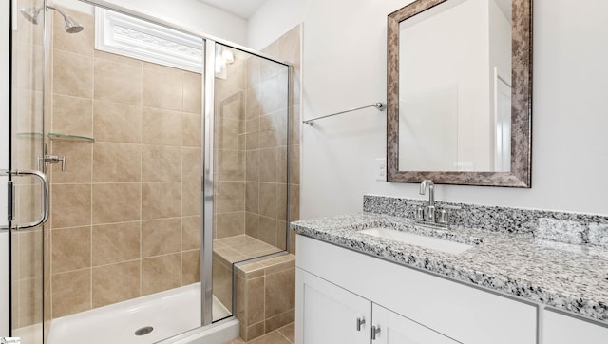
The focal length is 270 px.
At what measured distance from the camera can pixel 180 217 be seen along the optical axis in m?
2.23

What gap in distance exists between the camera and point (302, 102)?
6.47 feet

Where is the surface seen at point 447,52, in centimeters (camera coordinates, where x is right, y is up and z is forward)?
(64, 53, 119)

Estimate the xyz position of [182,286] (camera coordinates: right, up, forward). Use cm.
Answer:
(-101, -96, 223)

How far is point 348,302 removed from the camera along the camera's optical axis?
939 millimetres

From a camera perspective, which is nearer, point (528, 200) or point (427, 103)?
point (528, 200)

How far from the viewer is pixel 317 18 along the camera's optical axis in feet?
6.02

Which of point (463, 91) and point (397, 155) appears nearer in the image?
point (463, 91)

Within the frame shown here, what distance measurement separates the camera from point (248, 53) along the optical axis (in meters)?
1.86

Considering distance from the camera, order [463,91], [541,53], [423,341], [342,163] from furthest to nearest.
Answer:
[342,163]
[463,91]
[541,53]
[423,341]

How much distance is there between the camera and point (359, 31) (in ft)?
5.08

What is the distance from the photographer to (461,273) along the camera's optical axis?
2.12 feet

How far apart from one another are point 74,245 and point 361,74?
219 cm

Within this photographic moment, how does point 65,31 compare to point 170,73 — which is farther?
point 170,73

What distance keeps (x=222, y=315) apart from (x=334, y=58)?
1.79 metres

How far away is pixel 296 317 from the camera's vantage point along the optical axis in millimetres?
1171

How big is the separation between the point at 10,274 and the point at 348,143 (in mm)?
1457

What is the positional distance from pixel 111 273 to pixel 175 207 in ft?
2.02

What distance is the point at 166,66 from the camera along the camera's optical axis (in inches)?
84.9

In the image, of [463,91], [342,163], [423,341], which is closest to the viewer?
[423,341]

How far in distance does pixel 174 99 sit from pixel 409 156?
1.89 meters

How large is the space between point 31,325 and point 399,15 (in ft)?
6.98

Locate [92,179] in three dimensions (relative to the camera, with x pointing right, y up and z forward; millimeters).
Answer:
(-1485, -50, 1877)
